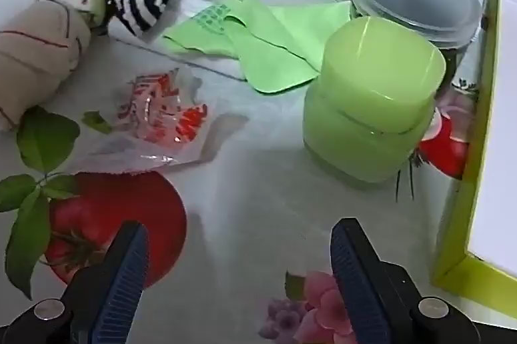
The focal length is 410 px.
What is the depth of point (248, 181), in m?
0.187
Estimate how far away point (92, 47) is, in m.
0.252
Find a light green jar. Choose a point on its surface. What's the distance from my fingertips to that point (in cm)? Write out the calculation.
Where the fingertips would meet: at (240, 235), depth ≈ 12.9 cm
Light green jar: at (369, 107), depth ≈ 14.6 cm
Ahead = object depth - fingertip depth = 14.6 - 12.9 = 1.7 cm
Right of the fingertips ≈ 4.8 cm
Down from the fingertips ≈ -4.2 cm
Straight-line distance = √(ahead² + right² + down²) = √(1.7² + 4.8² + (-4.2)²) = 6.6 cm
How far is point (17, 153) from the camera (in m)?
0.198
